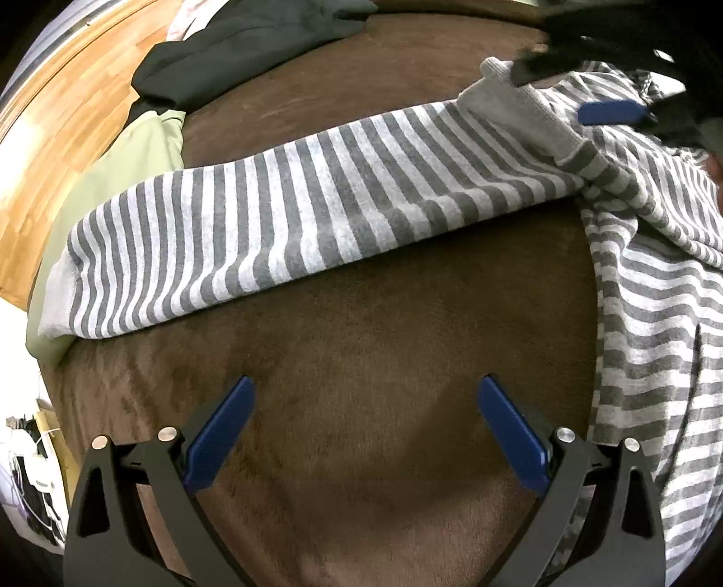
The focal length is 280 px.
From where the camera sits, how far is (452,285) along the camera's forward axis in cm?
14.2

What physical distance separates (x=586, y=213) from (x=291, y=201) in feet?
0.67

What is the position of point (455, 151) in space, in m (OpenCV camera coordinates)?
(0.064, -0.101, 0.165)

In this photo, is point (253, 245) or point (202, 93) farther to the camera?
point (202, 93)

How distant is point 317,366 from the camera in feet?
0.45

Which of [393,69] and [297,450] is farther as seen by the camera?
[393,69]

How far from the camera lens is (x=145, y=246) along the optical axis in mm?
162

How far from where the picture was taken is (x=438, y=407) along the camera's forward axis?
0.12 metres

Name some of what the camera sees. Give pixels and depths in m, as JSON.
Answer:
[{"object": "striped garment", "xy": [294, 194], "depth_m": 0.171}]

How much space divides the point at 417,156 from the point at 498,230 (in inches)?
2.82

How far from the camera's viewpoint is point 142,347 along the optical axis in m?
0.16

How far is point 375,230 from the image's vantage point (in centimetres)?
14.4

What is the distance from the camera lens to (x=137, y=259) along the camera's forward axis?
16.1 cm

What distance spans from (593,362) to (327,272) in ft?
0.53

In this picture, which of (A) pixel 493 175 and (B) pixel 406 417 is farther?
(A) pixel 493 175

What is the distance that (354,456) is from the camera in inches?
4.62

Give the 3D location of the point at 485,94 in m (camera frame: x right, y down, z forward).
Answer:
(0.092, -0.155, 0.152)

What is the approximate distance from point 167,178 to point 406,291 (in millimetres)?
194
